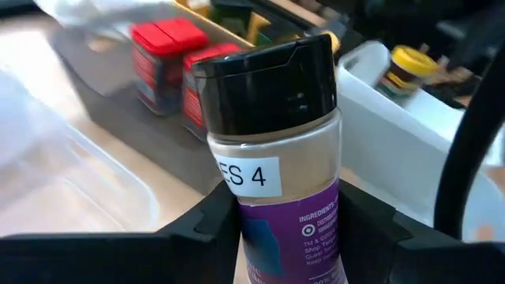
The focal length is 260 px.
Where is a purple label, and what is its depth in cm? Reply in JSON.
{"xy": [290, 237], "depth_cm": 7.6}
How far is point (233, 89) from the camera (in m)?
0.062
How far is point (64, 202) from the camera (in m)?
0.202
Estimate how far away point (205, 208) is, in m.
0.075
